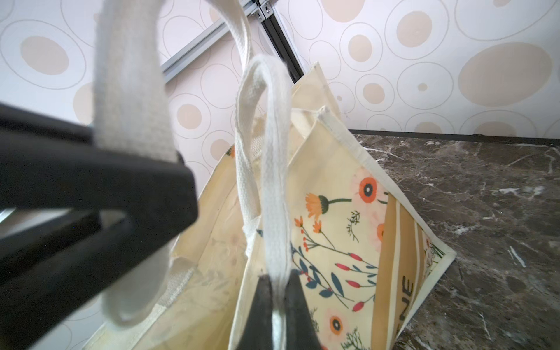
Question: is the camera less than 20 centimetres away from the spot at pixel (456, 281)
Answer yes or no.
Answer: no

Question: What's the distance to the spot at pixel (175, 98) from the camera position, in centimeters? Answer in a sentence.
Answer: It's 47.1 centimetres away.

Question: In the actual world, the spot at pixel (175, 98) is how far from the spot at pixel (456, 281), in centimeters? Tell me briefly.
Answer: Looks like 61.8 centimetres.

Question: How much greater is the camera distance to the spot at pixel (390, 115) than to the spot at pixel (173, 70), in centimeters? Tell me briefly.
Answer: Looks like 8.3 centimetres.

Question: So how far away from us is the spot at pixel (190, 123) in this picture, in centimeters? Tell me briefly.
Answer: About 49.8 centimetres.

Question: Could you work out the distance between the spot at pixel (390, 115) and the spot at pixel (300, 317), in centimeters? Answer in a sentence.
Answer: It comes to 56.5 centimetres.

